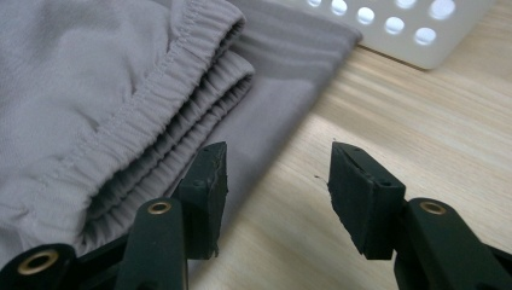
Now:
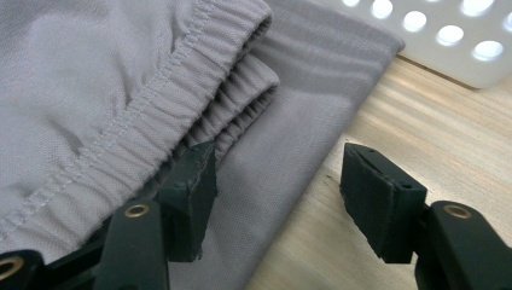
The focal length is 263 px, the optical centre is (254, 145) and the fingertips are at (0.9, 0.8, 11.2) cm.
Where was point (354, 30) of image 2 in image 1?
[318, 26]
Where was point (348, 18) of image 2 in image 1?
[313, 17]
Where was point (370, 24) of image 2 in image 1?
[331, 21]
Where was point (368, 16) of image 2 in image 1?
[329, 14]
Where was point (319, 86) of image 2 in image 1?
[288, 73]
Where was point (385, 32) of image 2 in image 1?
[344, 26]
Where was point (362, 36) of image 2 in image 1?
[325, 31]
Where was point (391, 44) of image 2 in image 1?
[349, 35]
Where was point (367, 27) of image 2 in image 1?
[329, 23]
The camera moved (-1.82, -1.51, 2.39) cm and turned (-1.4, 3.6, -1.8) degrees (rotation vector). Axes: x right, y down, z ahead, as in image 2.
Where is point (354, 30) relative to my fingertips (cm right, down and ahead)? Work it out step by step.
In image 1: (318, 26)
Lens distortion: small
Without the rotation = (318, 26) rotated by (1.4, -3.6, 1.8) degrees = (305, 22)
Shift in x = 305 - 354 = -49 px
Pixels from centre = 305 - 254 = 51 px
Depth = (focal length * move right - pixels from centre * move ahead) / shift = (263 * (-1.82) - 51 * 2.39) / (-49) = (-478.66 - 121.89) / (-49) = -600.55 / (-49) = 12.3 cm
Right of the camera = (x - centre x) * depth / focal length = (354 - 254) * 12.3 / 263 = 4.7 cm
Down from the camera = (y - centre y) * depth / focal length = (30 - 145) * 12.3 / 263 = -5.4 cm
From the fingertips = (right, down, depth) - fingertips = (4.7, -5.4, 12.3) - (0.9, 0.8, 11.2) = (3.8, -6.2, 1.1) cm
If I closed now, would that point be between the fingertips? no
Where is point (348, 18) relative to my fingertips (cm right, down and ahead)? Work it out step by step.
In image 1: (313, 17)
Lens distortion: small
Without the rotation = (313, 17) rotated by (1.4, -3.6, 1.8) degrees = (301, 12)
Shift in x = 301 - 348 = -47 px
Pixels from centre = 301 - 254 = 47 px
Depth = (focal length * move right - pixels from centre * move ahead) / shift = (263 * (-1.82) - 47 * 2.39) / (-47) = (-478.66 - 112.33) / (-47) = -590.99 / (-47) = 12.6 cm
Right of the camera = (x - centre x) * depth / focal length = (348 - 254) * 12.6 / 263 = 4.5 cm
Down from the camera = (y - centre y) * depth / focal length = (18 - 145) * 12.6 / 263 = -6.1 cm
From the fingertips = (right, down, depth) - fingertips = (4.5, -6.1, 12.6) - (0.9, 0.8, 11.2) = (3.6, -6.9, 1.4) cm
If I closed now, would that point be between the fingertips? no
